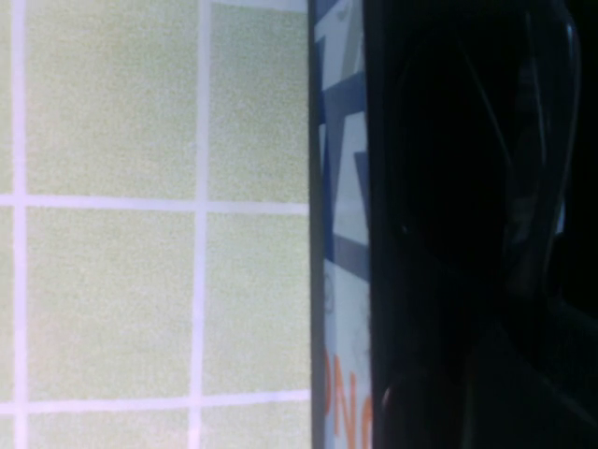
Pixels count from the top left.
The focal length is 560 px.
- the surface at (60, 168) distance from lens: 127 millimetres
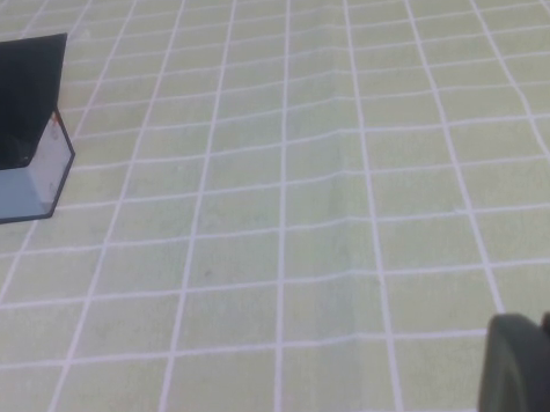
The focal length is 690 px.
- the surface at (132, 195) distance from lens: 412 millimetres
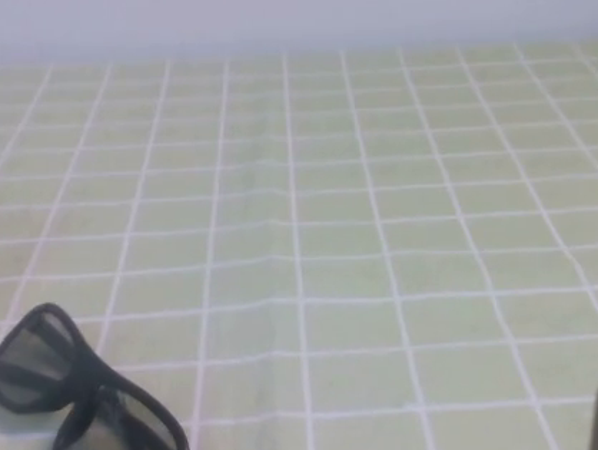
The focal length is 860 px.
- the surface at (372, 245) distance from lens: 484 millimetres
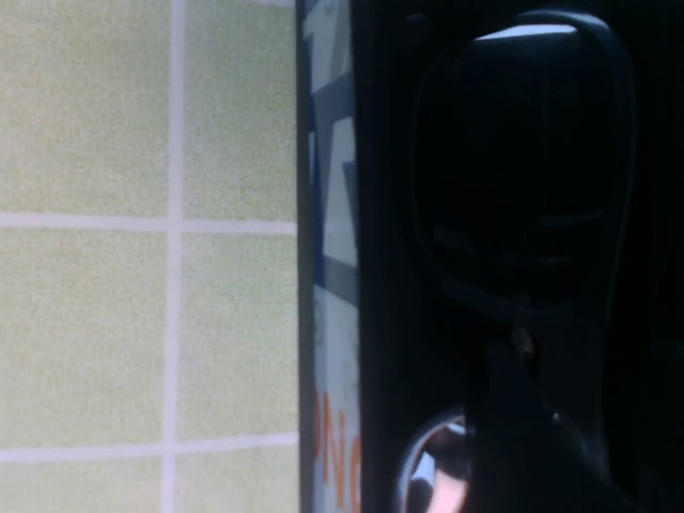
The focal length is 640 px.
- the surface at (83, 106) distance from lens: 129 millimetres
